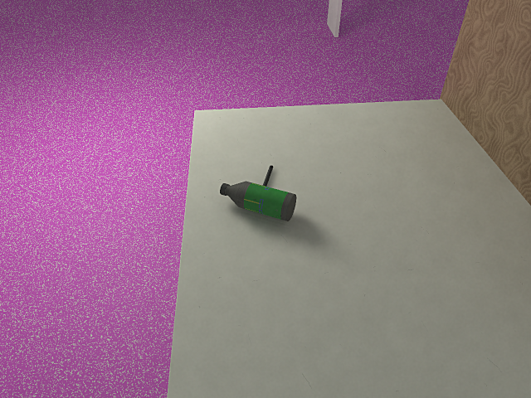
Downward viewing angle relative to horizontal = 41°
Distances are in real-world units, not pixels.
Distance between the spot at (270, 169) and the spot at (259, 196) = 0.180 m
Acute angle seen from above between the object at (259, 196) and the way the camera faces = 67°
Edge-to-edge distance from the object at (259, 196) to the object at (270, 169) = 0.015 m
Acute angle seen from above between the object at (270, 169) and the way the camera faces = 13°
